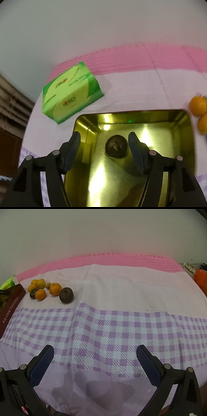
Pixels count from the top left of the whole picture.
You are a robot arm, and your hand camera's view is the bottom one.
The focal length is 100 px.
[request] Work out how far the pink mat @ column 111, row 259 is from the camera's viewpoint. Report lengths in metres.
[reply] It's roughly 0.396 metres from the lens.
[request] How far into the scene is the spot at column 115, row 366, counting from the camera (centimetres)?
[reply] Maybe 14.2 centimetres.
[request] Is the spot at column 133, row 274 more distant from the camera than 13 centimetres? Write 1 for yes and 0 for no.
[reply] 1
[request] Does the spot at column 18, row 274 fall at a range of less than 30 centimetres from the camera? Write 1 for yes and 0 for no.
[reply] 0
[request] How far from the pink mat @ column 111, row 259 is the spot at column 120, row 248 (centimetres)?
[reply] roughly 11.6 centimetres
